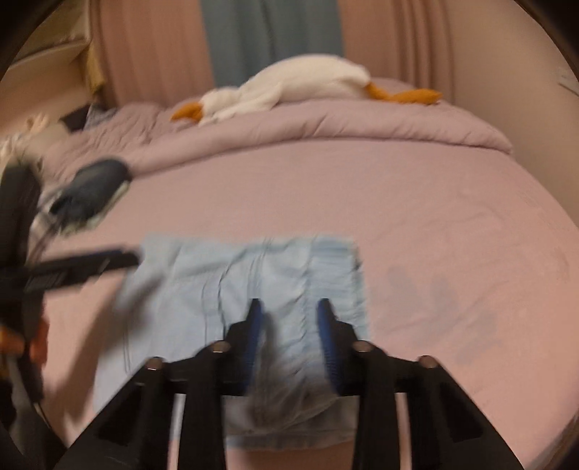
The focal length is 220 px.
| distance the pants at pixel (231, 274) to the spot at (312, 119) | 0.437 m |
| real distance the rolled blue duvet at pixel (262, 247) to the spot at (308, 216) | can't see any rolled blue duvet |
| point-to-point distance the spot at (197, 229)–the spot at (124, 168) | 0.431 m |
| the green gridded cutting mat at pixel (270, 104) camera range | no green gridded cutting mat in view |
